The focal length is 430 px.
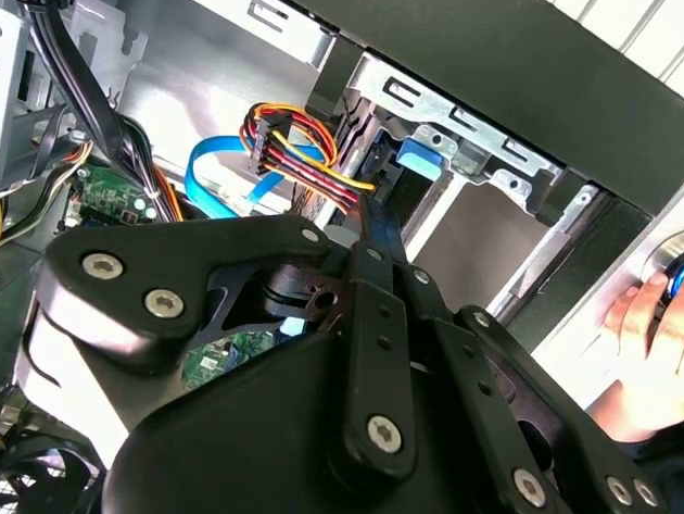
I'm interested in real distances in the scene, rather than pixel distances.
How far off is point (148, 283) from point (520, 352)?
0.309 ft

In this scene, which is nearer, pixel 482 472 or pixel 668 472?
pixel 482 472

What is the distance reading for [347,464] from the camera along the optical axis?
0.206 ft

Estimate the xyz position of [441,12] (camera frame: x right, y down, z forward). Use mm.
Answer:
(29, -71, 123)

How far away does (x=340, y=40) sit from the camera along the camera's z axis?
0.422ft

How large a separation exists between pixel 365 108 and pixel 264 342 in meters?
0.228

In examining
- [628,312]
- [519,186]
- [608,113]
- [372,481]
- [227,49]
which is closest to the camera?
[372,481]

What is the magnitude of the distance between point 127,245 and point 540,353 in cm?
41.5

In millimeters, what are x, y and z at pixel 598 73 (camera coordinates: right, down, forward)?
(79, -57, 132)

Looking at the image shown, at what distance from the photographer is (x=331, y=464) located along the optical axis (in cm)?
6.5

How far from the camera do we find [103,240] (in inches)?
3.08

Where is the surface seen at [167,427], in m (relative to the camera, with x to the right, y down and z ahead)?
(-0.024, 0.024, 0.060)

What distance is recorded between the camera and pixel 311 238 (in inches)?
4.47

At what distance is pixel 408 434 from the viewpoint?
69 millimetres

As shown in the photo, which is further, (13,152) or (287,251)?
(13,152)

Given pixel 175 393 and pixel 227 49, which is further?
pixel 227 49

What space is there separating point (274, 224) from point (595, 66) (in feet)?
0.360

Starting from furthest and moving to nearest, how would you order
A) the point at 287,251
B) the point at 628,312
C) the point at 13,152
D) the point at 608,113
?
the point at 628,312, the point at 13,152, the point at 608,113, the point at 287,251

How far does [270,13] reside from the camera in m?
0.124

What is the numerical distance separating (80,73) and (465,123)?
15.2cm

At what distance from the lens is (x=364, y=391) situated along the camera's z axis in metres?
0.072

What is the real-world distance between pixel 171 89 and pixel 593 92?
259mm

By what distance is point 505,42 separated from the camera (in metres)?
0.127
